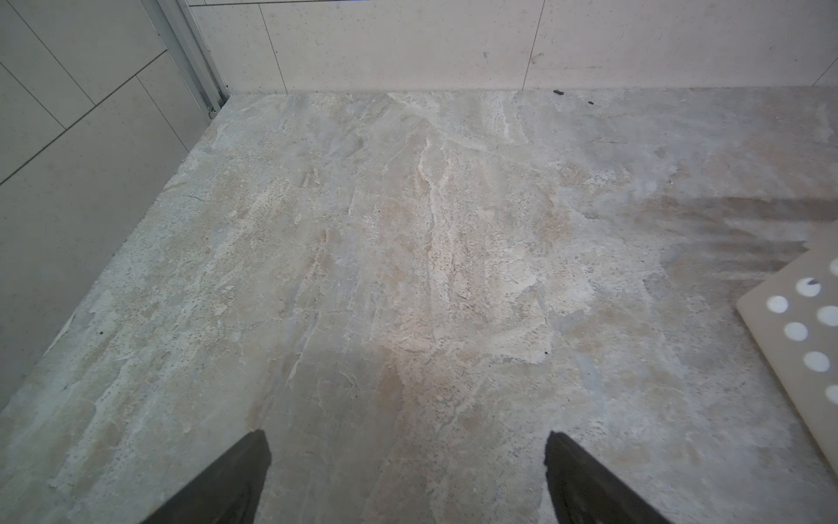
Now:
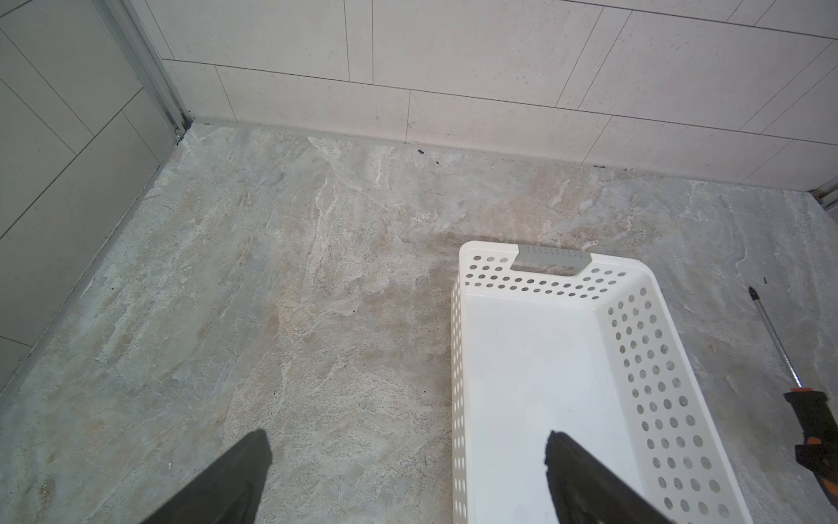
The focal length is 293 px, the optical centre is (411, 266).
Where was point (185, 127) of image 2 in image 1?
[221, 104]
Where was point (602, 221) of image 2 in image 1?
out of view
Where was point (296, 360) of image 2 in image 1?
[457, 476]
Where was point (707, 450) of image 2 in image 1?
out of view
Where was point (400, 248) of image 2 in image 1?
[589, 229]
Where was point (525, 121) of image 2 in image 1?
[728, 22]
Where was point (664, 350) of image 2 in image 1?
out of view
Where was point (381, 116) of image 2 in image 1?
[491, 51]
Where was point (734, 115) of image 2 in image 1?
out of view
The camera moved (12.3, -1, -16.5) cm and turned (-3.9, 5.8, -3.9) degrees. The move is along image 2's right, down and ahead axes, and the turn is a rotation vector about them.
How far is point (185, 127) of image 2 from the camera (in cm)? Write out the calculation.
Same point in image 1: (221, 104)
Lens distortion: small, but non-square pixels can throw off triangulation
Depth ≈ 49.3 cm
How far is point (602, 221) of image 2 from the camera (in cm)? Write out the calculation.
Same point in image 1: out of view, so can't triangulate
Depth ≈ 43.5 cm
